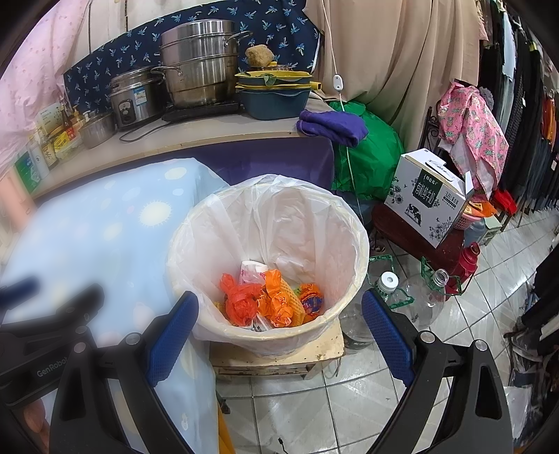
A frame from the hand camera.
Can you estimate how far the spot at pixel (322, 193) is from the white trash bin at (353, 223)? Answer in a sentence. Measured point to point, the white trash bin at (353, 223) and the spot at pixel (322, 193) are 68 mm apart.
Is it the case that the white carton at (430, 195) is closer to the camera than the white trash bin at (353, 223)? no
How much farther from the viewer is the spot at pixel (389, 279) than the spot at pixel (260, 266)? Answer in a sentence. The depth offset of the spot at pixel (389, 279) relative to the spot at pixel (260, 266) is 140 mm.
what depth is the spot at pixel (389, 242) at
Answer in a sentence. Relative to the camera, the spot at pixel (389, 242) sits at a depth of 1205 mm.
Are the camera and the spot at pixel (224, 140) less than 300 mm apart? no
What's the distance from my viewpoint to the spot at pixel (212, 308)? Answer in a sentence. The camera is separated from the spot at pixel (212, 308) by 267 mm.
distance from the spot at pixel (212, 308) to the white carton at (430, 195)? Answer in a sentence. A string stretched from the spot at pixel (212, 308) to the white carton at (430, 195) would measure 689 mm.
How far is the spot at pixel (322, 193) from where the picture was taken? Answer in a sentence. The spot at pixel (322, 193) lies at roughly 318 mm from the camera.
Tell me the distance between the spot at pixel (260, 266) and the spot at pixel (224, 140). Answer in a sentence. The distance from the spot at pixel (260, 266) to the spot at pixel (224, 140) is 326 mm.
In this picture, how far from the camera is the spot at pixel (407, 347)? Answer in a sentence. The range from the camera to the spot at pixel (407, 347) is 63 mm.
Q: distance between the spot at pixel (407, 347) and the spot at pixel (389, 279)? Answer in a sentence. From the spot at pixel (407, 347) to the spot at pixel (389, 279) it is 569 mm.
